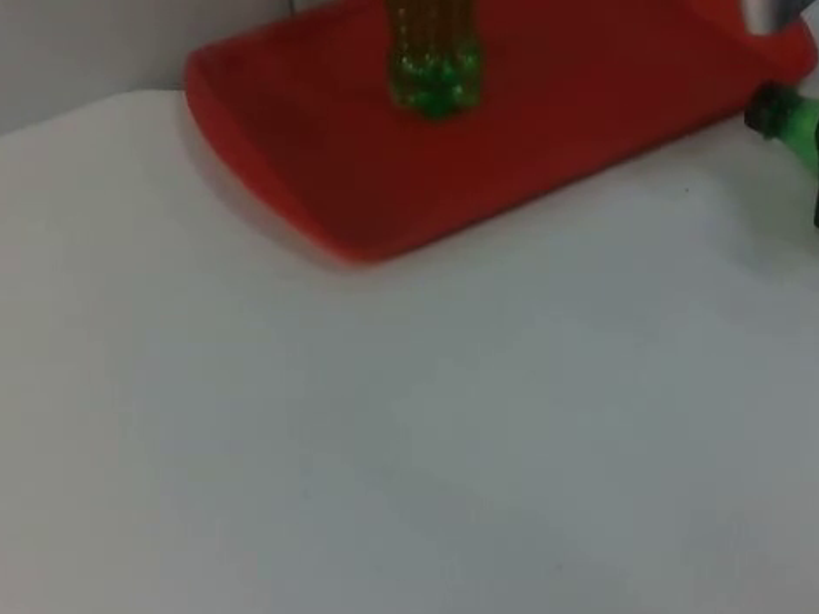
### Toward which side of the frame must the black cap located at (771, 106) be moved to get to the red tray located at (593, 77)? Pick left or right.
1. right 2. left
2

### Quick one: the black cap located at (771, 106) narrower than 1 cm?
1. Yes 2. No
2

